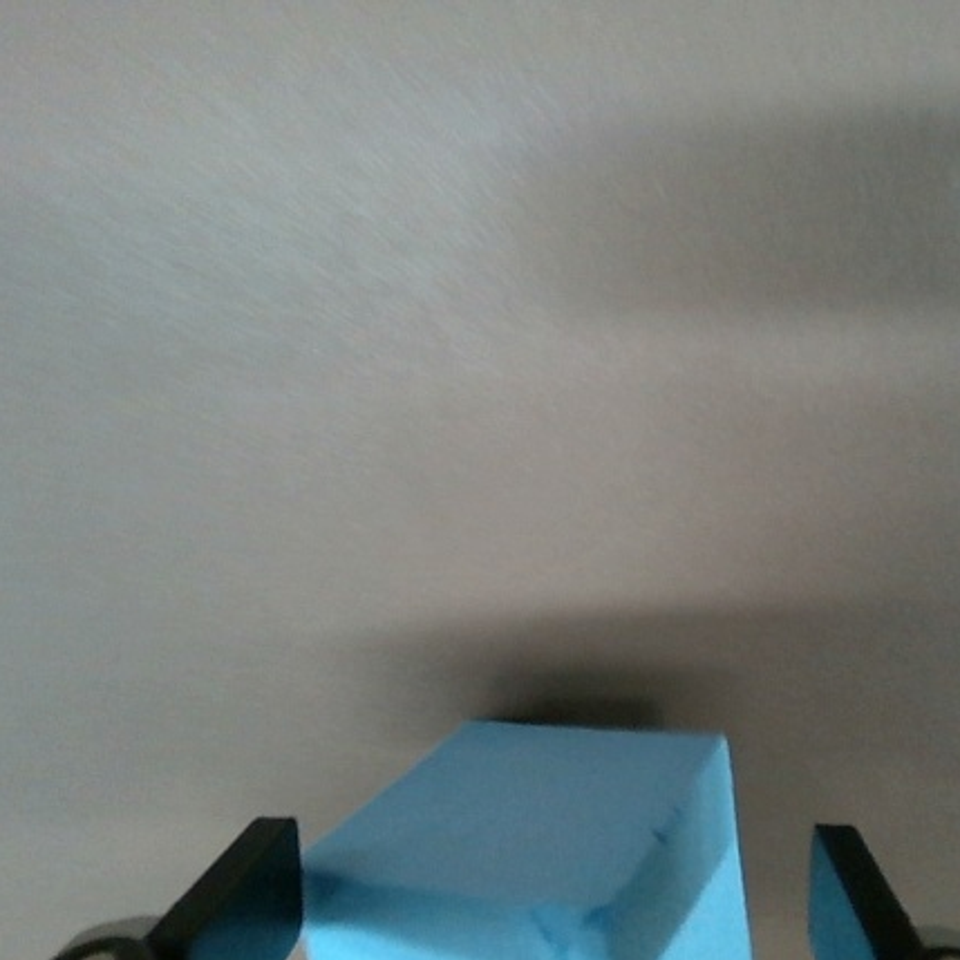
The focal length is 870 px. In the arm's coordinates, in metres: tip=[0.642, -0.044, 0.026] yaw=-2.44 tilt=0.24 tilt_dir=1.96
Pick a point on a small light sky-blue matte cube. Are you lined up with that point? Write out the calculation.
Small light sky-blue matte cube: pixel (538, 907)
Going straight down, the gripper lands at: (556, 874)
Gap right in the picture ≈ 0.003 m
Gap up in the picture ≈ 0.022 m, after correcting for the viewing angle (in raw pixels, the point is below the landing spot)
Picture right, in the arm's axes = (cos(yaw), sin(yaw)) = (cos(-2.44), sin(-2.44)) = (-0.764, -0.645)
Picture up, in the arm's axes = (-sin(yaw), cos(yaw)) = (0.645, -0.764)
Move = gap right × picture right + gap up × picture up = 0.003 × (-0.764, -0.645) + 0.022 × (0.645, -0.764) = (0.012, -0.019) m
Target = tip + move = (0.642, -0.044) + (0.012, -0.019) = (0.654, -0.063) m
Distance to move = √(0.012² + (-0.019)²) = 0.022 m
Lined up (within 0.02 m)? 0.022 ≥ 0.02, so no
